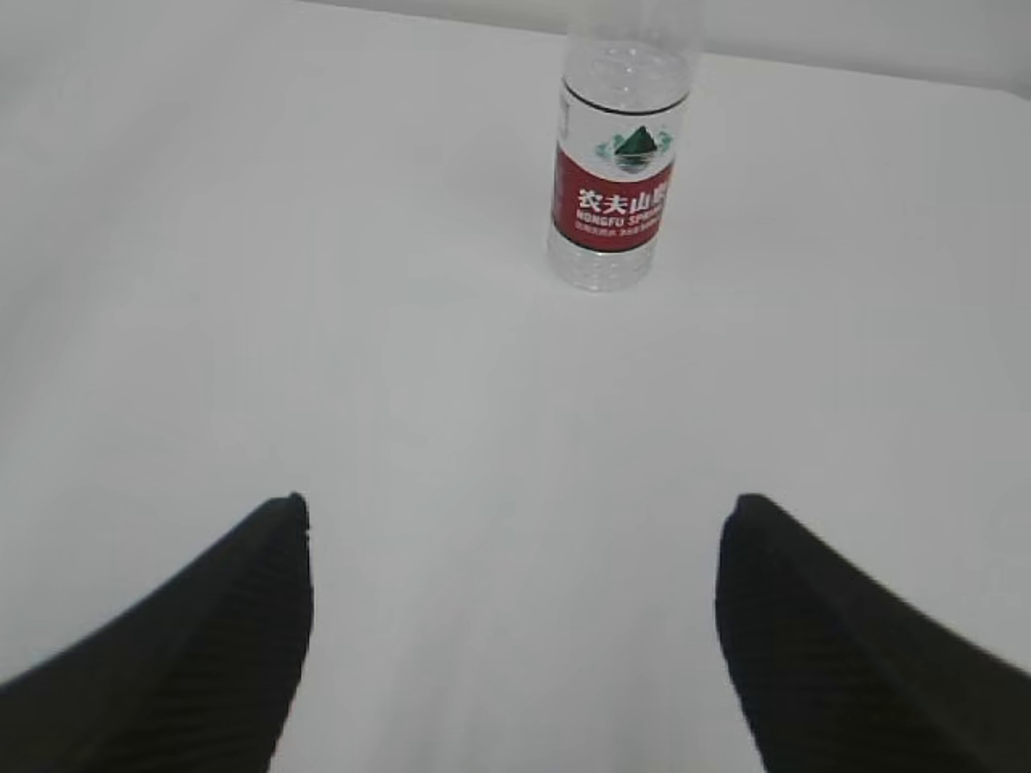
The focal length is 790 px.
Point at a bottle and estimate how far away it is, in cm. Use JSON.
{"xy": [632, 52], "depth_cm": 34.8}
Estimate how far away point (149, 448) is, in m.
0.39
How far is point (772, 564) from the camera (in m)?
0.10
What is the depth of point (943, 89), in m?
0.59
